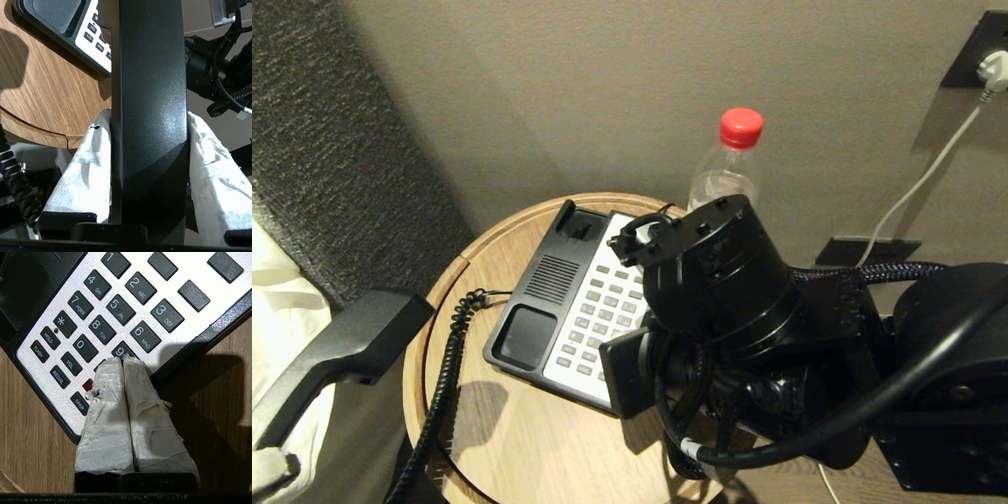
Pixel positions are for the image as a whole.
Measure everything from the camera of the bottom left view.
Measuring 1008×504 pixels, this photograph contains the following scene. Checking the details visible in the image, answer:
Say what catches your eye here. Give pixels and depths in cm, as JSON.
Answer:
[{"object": "keys", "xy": [102, 329], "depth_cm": 12.4}]

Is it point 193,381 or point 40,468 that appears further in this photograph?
point 40,468

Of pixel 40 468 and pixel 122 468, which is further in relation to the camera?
pixel 40 468

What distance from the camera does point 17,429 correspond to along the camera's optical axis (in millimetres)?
193

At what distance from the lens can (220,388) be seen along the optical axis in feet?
0.496

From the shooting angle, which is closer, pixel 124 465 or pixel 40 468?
pixel 124 465

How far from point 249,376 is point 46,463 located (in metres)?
0.167

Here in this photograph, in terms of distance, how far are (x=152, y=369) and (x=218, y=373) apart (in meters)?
0.056

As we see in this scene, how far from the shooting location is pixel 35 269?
13.7 centimetres

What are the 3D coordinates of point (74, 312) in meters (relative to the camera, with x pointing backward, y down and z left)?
(-0.129, -0.038, 0.030)

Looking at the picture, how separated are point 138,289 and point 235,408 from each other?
9.7cm

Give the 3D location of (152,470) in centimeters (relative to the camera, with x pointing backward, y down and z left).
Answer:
(-6.9, 2.8, -0.8)

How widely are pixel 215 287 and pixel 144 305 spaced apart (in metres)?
0.032

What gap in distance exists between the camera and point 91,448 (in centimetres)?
7.3

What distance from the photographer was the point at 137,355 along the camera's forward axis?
12.0 cm

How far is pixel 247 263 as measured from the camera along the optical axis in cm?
9.9

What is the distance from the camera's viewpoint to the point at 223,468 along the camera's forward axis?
155 mm

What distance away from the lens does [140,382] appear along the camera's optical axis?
101mm
